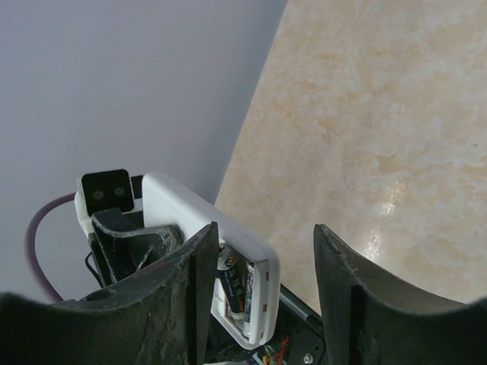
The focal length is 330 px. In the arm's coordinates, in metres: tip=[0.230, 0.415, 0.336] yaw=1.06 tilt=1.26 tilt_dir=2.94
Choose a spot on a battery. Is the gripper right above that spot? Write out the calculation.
Battery: pixel (228, 274)
Spot straight below the gripper: (456, 256)
Gap right in the picture ≈ -0.018 m
Gap up in the picture ≈ -0.019 m
Picture right, in the arm's axes = (cos(yaw), sin(yaw)) = (cos(1.06), sin(1.06)) = (0.489, 0.872)
Picture up, in the arm's axes = (-sin(yaw), cos(yaw)) = (-0.872, 0.489)
Move = gap right * picture right + gap up * picture up = -0.018 * (0.489, 0.872) + (-0.019) * (-0.872, 0.489) = (0.008, -0.025) m
Goal = tip + move = (0.230, 0.415) + (0.008, -0.025) = (0.238, 0.390) m
Length of the move = sqrt(0.008^2 + (-0.025)^2) = 0.026 m
Lined up (within 0.02 m)? 0.026 >= 0.02, so no
